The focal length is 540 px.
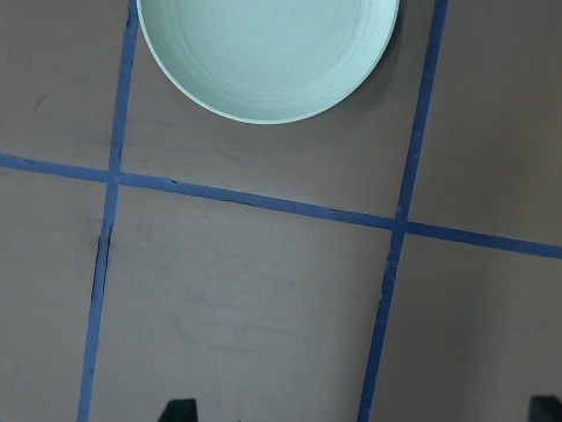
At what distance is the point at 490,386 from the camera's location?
44.2cm

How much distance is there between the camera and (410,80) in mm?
426

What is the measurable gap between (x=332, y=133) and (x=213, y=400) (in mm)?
251

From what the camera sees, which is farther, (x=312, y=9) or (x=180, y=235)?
(x=180, y=235)

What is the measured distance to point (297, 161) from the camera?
444 mm

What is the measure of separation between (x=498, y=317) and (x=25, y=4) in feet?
1.536

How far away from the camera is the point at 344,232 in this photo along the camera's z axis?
1.460 ft

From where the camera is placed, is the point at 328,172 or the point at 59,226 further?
the point at 59,226

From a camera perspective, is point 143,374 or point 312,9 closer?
point 312,9

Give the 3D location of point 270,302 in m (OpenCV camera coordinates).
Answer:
(-0.009, 0.077, 0.459)

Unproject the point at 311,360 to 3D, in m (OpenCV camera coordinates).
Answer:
(0.026, 0.128, 0.460)

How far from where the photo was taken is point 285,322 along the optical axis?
45.9cm

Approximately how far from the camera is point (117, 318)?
1.568 feet

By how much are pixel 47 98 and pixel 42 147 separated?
41 mm

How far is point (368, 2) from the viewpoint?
41.8 cm

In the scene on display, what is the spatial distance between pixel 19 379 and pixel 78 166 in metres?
0.199

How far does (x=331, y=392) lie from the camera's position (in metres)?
0.460

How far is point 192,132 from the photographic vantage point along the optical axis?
1.487ft

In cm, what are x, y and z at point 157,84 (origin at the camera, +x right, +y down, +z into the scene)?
(-10.1, -10.4, 45.3)

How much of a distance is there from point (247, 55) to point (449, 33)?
0.161 meters

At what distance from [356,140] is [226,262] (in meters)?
0.149
